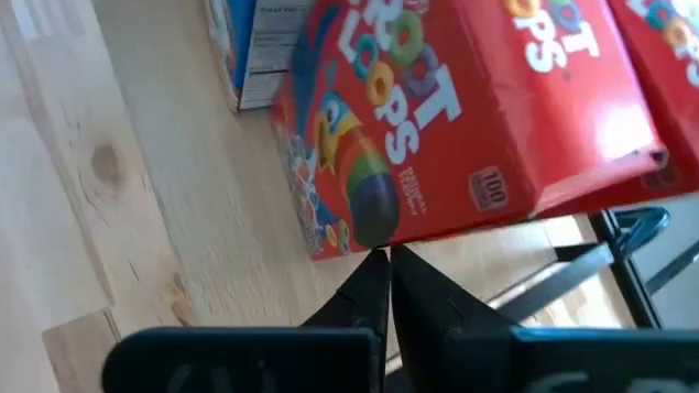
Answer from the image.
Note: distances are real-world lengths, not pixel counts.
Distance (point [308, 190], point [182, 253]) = 2.2 inches
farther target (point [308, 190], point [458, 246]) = Point [458, 246]
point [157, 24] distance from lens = 6.3 inches
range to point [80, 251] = 10.0 inches
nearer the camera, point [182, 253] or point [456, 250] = Point [182, 253]
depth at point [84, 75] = 11.0 inches
